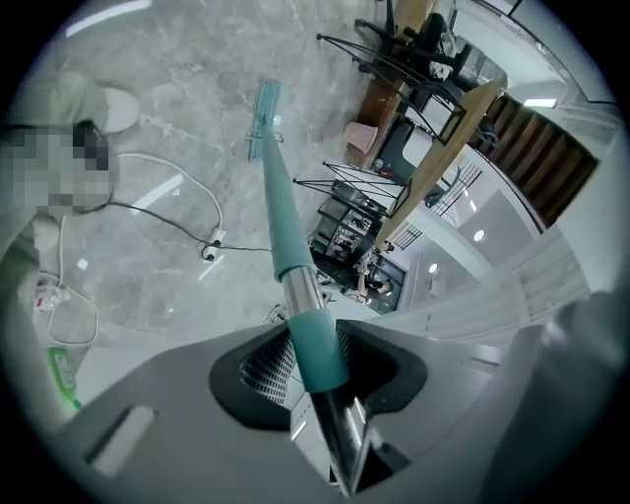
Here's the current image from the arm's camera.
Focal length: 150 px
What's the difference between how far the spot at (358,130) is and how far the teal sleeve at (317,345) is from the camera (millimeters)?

979

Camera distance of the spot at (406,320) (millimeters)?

2899

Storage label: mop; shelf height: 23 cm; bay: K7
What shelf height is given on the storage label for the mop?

23 cm

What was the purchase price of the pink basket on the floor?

The photo cannot tell.

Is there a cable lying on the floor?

Yes, there is a cable lying on the floor.

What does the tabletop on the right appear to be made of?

The tabletop appears to be made of wood.

